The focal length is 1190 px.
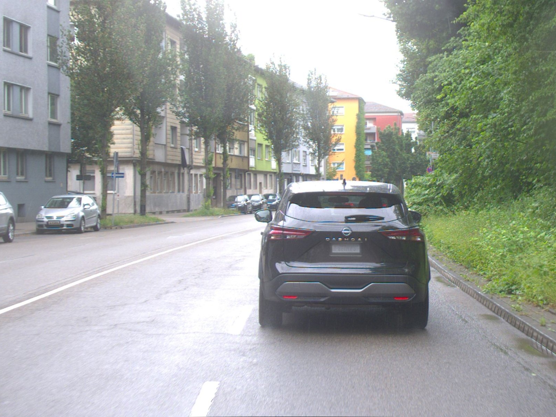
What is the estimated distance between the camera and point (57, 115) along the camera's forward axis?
55.3m

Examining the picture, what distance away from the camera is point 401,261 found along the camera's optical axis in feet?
38.4

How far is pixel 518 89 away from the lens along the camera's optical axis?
2021 cm

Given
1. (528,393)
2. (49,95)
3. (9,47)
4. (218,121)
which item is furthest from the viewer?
(218,121)

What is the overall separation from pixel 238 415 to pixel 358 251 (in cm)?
379

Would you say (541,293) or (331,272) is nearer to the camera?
(331,272)

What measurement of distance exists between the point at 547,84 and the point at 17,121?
33844 mm

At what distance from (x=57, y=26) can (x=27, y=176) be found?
7789 mm

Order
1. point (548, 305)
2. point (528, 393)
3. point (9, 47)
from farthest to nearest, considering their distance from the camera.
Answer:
point (9, 47) → point (548, 305) → point (528, 393)

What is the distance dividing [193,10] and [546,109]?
54.9 meters

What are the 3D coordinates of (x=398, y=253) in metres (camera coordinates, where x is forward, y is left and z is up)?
(11.66, -1.18, -0.43)

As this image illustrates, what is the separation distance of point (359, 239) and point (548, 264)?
3.29 m

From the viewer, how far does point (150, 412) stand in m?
8.20

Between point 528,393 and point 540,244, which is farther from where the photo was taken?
point 540,244

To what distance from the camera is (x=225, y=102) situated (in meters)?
74.6

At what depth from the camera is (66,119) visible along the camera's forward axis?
187ft

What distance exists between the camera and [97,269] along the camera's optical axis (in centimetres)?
2208

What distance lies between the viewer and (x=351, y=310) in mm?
11636

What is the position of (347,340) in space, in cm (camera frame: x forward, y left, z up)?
(1187, -69, -130)

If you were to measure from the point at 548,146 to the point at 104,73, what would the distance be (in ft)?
105

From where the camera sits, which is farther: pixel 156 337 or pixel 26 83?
pixel 26 83

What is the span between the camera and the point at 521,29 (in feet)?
66.0

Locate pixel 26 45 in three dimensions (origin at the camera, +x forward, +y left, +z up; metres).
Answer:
(51.44, 10.86, 7.00)
